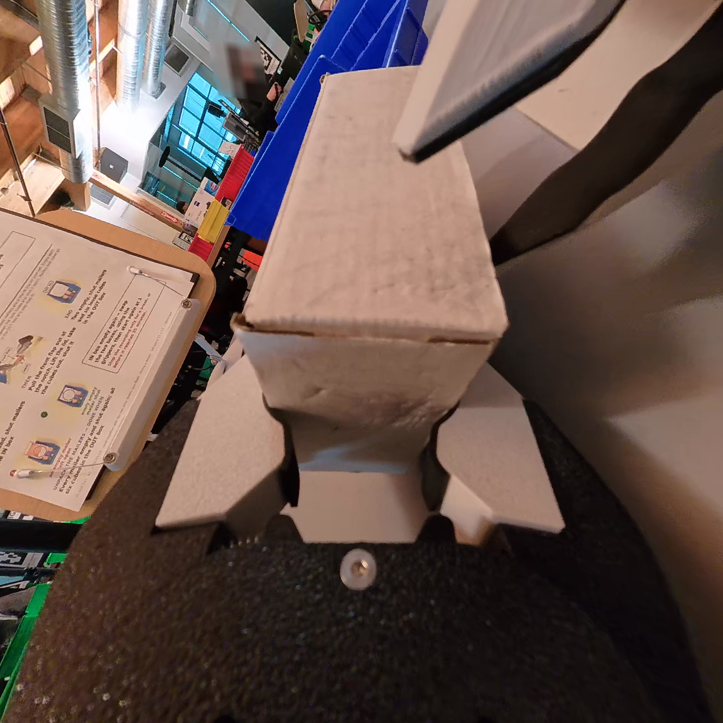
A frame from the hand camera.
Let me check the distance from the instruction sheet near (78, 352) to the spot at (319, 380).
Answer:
roughly 42.5 cm
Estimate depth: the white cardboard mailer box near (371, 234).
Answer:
The camera is 7.1 cm from the white cardboard mailer box near (371, 234).
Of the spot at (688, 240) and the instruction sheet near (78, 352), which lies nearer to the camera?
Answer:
The closer one is the spot at (688, 240).
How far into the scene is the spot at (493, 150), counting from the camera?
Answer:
The spot at (493, 150) sits about 19.4 cm away.
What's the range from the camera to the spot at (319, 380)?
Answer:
Roughly 7.3 cm.
